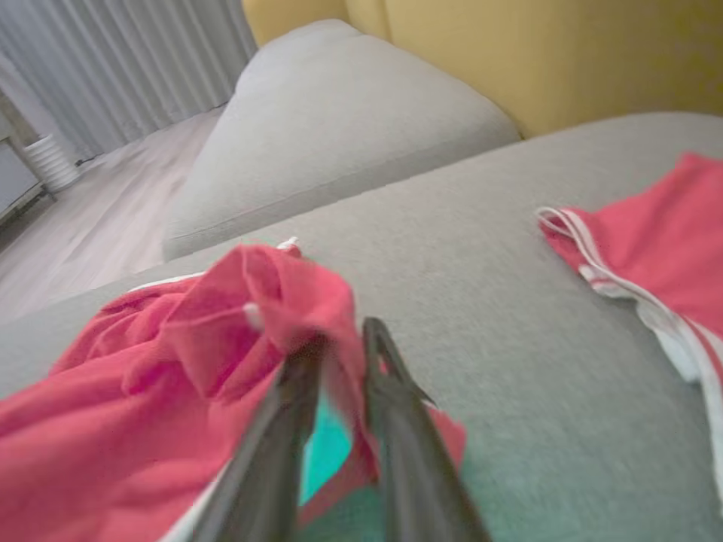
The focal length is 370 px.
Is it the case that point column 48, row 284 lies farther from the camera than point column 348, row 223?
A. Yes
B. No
A
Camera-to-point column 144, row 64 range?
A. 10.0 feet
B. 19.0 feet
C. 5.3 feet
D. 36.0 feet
A
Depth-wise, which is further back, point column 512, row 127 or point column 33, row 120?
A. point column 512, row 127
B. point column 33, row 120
B
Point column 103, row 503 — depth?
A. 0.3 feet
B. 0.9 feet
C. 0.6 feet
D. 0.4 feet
D
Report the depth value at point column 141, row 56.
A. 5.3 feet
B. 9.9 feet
B
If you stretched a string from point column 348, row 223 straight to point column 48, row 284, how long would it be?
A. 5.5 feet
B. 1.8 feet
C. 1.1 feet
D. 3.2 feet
A
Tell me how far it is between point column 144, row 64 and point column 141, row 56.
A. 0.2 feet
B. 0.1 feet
A
